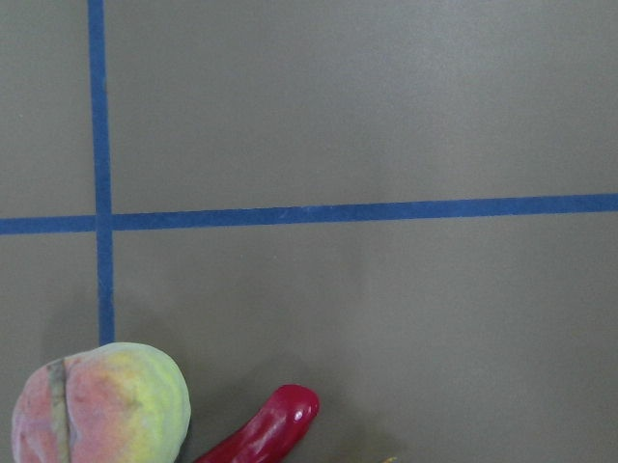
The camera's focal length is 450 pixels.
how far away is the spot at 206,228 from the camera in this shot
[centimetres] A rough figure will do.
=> 26
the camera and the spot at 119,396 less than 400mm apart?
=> yep
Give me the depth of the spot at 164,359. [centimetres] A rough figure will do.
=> 24
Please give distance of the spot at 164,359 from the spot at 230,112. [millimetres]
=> 145
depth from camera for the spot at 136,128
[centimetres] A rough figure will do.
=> 27
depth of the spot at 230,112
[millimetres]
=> 264
